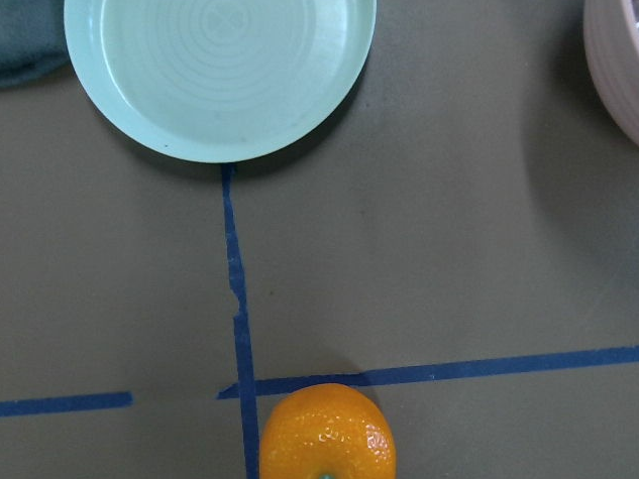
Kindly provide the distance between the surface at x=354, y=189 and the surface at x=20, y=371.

240 millimeters or so.

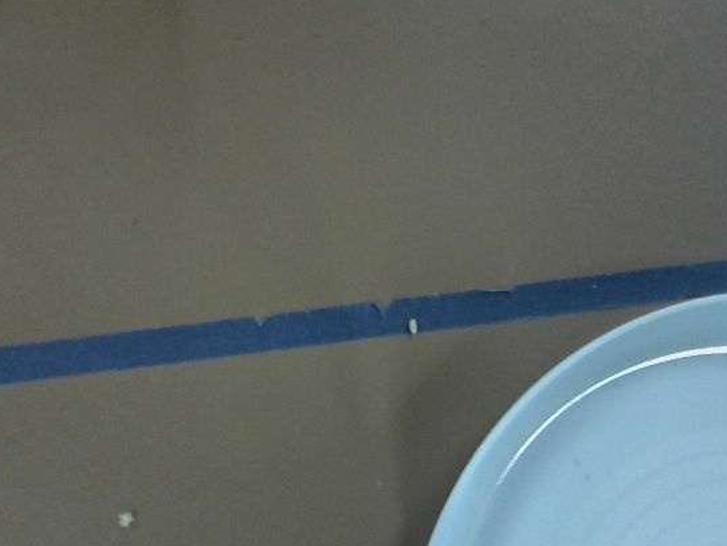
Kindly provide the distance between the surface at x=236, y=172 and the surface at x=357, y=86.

41 millimeters or so.

